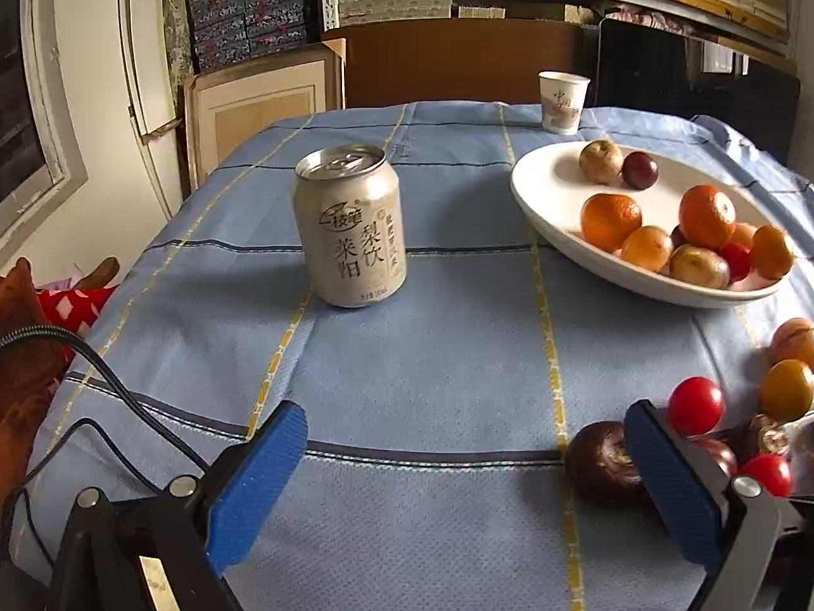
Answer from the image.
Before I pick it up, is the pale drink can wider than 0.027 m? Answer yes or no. Yes.
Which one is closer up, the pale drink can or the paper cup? The pale drink can.
